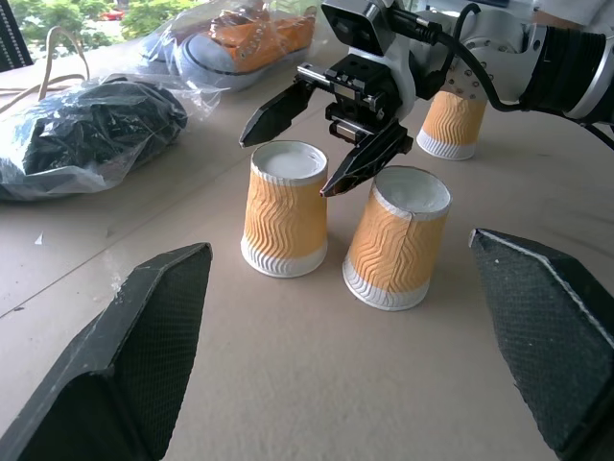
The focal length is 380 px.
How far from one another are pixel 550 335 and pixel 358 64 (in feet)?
0.774

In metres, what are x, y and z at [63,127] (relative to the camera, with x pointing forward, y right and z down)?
(0.308, -0.197, -0.084)

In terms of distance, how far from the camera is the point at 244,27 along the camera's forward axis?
1.785 feet

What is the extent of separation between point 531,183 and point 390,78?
0.835 feet

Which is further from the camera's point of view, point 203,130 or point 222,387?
point 203,130

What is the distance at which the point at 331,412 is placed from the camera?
224mm

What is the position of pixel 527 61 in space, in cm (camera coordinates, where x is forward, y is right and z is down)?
(27.5, 16.2, -12.4)

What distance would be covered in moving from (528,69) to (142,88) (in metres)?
0.338

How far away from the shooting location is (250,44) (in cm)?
52.3

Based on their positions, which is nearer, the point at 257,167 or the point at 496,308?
the point at 496,308

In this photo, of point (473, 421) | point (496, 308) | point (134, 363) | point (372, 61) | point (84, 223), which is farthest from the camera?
point (84, 223)

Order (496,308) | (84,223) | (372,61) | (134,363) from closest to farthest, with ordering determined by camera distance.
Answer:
(134,363), (496,308), (372,61), (84,223)

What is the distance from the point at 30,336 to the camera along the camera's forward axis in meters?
0.247

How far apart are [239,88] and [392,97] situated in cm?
31.6

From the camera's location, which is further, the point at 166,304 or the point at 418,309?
the point at 418,309

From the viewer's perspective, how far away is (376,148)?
259 millimetres

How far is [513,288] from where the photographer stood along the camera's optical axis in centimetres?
8.0

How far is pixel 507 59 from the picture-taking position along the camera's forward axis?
0.276 m

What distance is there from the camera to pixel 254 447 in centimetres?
20.7

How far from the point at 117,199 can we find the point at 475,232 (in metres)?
0.340

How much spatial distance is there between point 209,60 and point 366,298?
37.5 cm

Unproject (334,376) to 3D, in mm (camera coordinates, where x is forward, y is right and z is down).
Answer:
(241, 18, 93)

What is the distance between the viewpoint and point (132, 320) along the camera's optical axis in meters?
0.063
